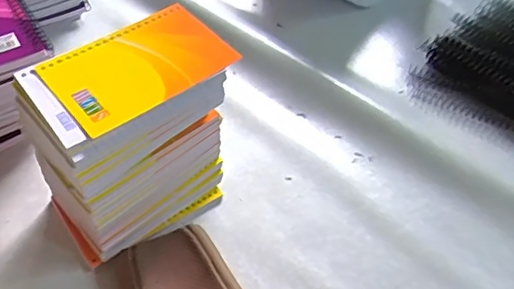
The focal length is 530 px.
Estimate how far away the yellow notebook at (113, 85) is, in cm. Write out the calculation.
Opposite edges: (45, 130), (215, 33)
Actual size ≈ 14.2 cm
Apparent size = √((215 − 45)² + (130 − 33)²) = 196 px
Distance = focal length × actual size ÷ apparent size = 530 × 14.2 ÷ 196 = 38.4 cm
